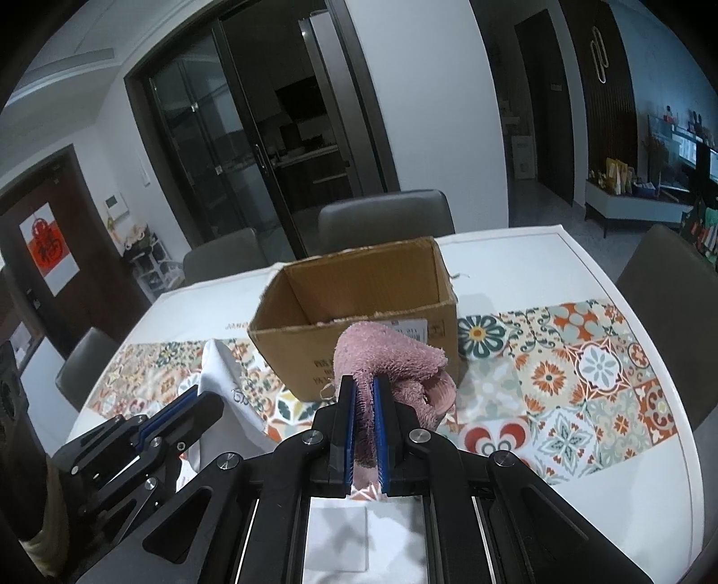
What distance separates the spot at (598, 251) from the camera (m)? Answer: That's 1.477 m.
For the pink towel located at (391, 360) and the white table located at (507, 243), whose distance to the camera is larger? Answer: The white table is deeper.
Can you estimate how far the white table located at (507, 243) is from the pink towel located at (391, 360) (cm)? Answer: Close to 57.3 cm.
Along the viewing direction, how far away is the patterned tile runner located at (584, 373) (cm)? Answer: Approximately 28.6 cm.
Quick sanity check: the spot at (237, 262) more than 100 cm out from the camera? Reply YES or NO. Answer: NO
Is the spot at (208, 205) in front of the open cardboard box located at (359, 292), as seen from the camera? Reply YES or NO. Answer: NO
